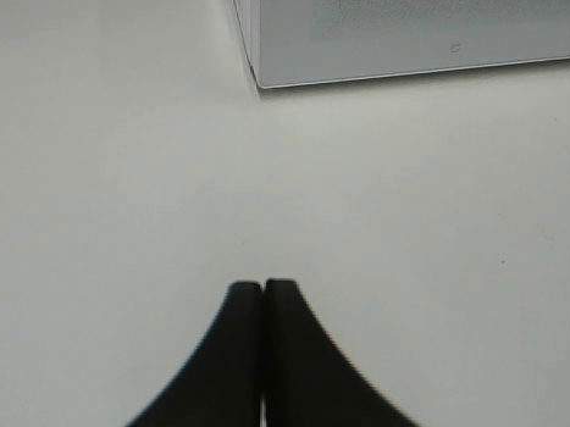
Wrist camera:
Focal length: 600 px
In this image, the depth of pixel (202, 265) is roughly 42 cm.
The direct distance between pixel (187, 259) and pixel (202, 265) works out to 1 cm.
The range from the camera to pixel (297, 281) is 42 cm.
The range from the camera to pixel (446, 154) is 49 cm.
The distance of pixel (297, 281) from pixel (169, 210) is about 11 cm.
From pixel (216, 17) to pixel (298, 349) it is 55 cm.
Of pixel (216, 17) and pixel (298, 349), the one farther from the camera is pixel (216, 17).
